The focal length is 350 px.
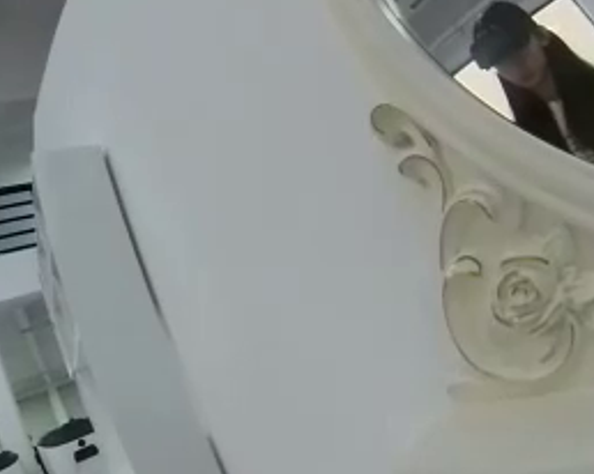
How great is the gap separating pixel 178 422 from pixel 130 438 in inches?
5.91

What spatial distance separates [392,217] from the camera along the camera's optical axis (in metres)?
0.423

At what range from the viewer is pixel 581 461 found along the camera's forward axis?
14.8 cm

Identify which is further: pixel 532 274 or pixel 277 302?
pixel 277 302

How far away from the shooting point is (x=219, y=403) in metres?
0.809

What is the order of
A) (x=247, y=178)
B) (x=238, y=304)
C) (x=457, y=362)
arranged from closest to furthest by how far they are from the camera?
1. (x=457, y=362)
2. (x=247, y=178)
3. (x=238, y=304)

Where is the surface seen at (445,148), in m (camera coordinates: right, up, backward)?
(0.137, 0.087, -0.325)

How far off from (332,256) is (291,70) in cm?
27.5

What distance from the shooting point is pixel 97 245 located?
1.002 m

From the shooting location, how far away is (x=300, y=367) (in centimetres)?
56.8

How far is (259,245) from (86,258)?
669mm

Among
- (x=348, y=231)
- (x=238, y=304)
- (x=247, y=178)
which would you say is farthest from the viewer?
(x=238, y=304)

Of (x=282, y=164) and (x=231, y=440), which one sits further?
(x=231, y=440)

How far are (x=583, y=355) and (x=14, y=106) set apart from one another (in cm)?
536.4

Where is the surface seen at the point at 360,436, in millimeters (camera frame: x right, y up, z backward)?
(105, -303, -475)

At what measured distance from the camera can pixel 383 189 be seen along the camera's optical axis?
0.428 metres

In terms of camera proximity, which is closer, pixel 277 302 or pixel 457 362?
pixel 457 362

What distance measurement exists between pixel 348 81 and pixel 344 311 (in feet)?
0.996

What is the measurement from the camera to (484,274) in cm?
31.2

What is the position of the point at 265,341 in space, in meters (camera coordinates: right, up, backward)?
(-0.058, -0.195, -0.630)

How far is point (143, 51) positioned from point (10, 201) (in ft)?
11.045

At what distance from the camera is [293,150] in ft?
1.732

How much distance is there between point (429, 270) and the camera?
39.2cm
